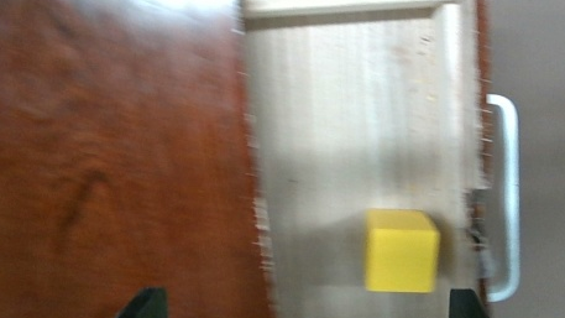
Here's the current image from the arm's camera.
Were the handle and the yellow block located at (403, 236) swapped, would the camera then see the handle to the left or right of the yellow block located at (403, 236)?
left
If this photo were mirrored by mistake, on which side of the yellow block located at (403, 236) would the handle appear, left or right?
left
